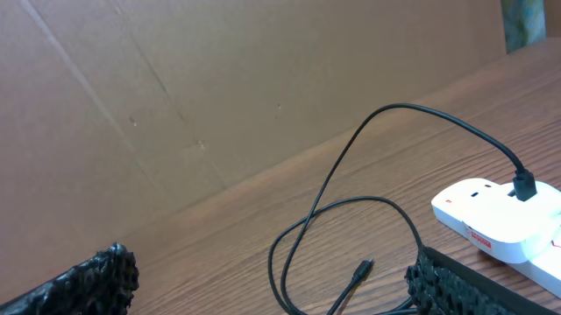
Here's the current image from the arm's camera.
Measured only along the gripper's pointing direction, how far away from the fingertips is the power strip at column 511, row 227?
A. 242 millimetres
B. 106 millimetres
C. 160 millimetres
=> B. 106 millimetres
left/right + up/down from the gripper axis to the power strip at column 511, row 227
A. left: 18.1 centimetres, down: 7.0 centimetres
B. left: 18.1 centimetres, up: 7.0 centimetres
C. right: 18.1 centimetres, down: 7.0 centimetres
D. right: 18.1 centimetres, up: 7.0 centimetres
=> C. right: 18.1 centimetres, down: 7.0 centimetres
